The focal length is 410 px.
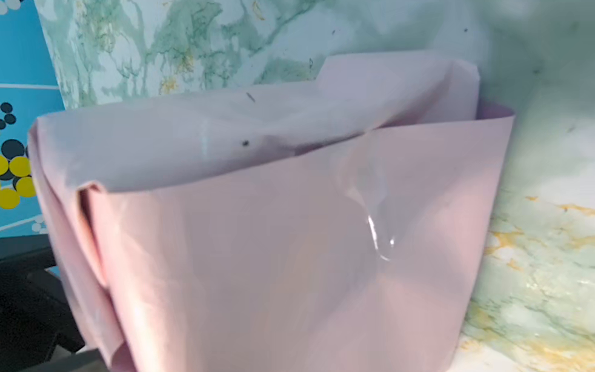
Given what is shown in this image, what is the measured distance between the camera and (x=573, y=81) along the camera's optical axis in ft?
0.423

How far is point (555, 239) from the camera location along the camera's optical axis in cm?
14.3

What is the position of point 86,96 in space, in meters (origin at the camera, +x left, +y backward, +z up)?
(0.242, -0.480, 0.096)

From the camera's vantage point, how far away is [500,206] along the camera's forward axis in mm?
155

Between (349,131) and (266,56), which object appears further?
(266,56)

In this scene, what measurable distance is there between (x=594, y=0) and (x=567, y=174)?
49mm

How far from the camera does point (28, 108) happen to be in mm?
604

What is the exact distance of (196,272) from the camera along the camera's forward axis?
82mm

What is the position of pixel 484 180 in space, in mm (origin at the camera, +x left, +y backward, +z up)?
(-65, -140, 1)

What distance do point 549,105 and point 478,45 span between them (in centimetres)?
3.1

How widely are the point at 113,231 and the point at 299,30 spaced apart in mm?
160

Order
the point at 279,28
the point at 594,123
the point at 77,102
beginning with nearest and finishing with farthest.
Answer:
the point at 594,123 → the point at 279,28 → the point at 77,102

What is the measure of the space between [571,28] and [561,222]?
0.059 m

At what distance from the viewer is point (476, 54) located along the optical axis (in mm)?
149

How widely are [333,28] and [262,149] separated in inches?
4.72

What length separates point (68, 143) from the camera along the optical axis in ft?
0.336

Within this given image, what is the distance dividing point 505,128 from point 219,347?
11.2 cm

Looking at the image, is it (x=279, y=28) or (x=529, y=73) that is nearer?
(x=529, y=73)

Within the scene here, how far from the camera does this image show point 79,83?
485 millimetres

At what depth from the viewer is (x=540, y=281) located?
150mm

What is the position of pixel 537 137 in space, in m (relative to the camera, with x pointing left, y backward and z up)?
(-0.082, -0.140, 0.015)

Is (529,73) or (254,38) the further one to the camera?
(254,38)

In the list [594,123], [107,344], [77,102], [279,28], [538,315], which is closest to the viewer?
[107,344]
